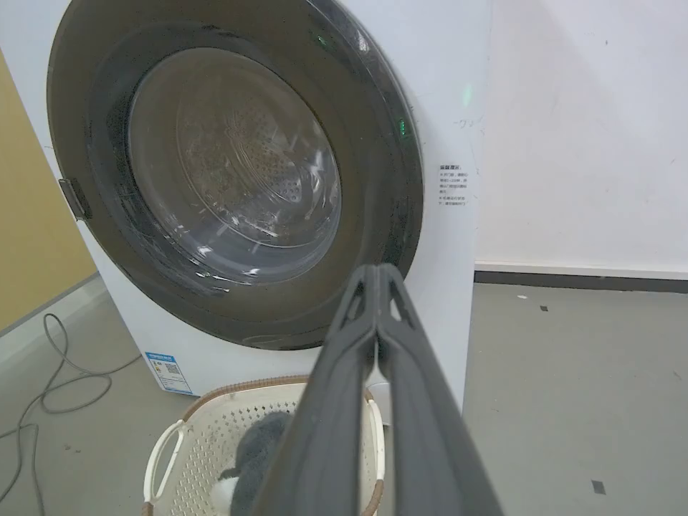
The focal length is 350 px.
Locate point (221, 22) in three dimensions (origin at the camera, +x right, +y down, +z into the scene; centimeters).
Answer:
(-12.0, -22.9, 34.3)

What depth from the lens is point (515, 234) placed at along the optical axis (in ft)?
2.948

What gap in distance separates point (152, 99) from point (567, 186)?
0.857 metres

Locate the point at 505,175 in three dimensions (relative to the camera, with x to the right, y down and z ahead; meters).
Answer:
(0.395, -0.201, 0.830)

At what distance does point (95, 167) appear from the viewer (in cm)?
48.4

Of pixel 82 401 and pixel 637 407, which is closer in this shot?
pixel 637 407

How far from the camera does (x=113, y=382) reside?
33.98 inches

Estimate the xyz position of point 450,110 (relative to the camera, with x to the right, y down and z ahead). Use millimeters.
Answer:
(107, -149, 344)

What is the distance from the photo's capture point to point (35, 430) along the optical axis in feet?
2.508

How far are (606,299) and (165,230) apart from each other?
1.035 meters

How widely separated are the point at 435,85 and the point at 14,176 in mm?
1151

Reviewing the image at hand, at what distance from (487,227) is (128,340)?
102.3 cm

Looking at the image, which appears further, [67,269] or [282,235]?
[67,269]

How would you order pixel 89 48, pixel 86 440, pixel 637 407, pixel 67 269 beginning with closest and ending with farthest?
pixel 89 48 → pixel 637 407 → pixel 86 440 → pixel 67 269

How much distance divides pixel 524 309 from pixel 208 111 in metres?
0.849

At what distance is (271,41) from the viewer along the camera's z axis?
339 mm

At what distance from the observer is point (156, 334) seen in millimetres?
670

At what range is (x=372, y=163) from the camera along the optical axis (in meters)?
0.361

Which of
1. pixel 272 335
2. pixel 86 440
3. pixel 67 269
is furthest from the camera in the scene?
pixel 67 269

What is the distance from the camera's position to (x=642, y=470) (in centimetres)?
51.7

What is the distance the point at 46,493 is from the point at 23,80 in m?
0.684

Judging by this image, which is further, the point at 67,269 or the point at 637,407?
the point at 67,269

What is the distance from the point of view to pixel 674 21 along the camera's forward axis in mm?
598
